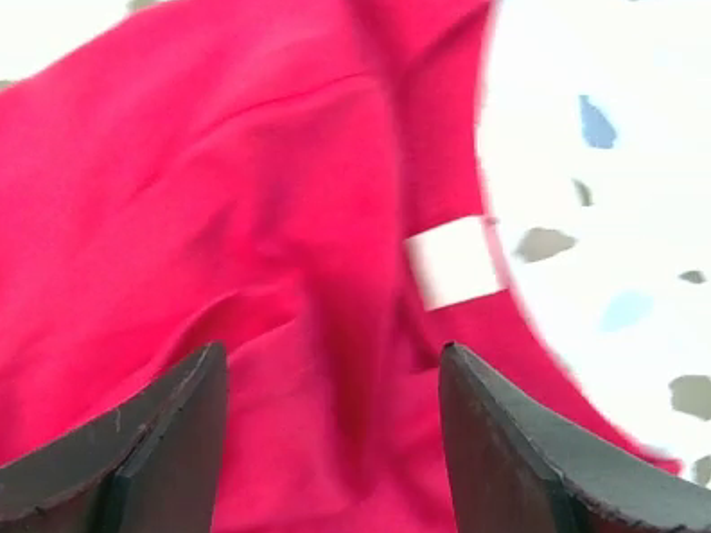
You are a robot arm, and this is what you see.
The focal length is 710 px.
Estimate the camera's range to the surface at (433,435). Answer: approximately 235 millimeters
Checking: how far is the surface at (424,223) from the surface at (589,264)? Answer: approximately 58 millimeters
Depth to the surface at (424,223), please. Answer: approximately 241 millimeters
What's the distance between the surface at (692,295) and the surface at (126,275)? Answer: approximately 188 millimeters
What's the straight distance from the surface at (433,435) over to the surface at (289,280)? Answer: approximately 70 millimeters
